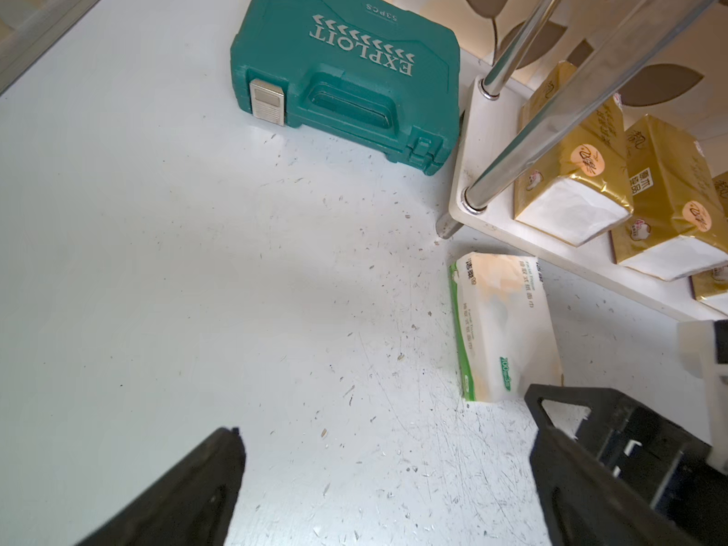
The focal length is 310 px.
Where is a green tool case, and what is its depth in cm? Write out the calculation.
Position in the image: (342, 65)
Opposite edges: (239, 30), (457, 104)
Apparent size = sqrt((457 - 239)^2 + (104 - 30)^2) = 230 px
True size: about 23.5 cm
Distance = focal length * true size / apparent size = 310 * 23.5 / 230 = 31.7 cm
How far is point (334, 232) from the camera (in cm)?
32.3
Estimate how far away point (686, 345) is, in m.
0.213
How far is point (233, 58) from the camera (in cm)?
28.7
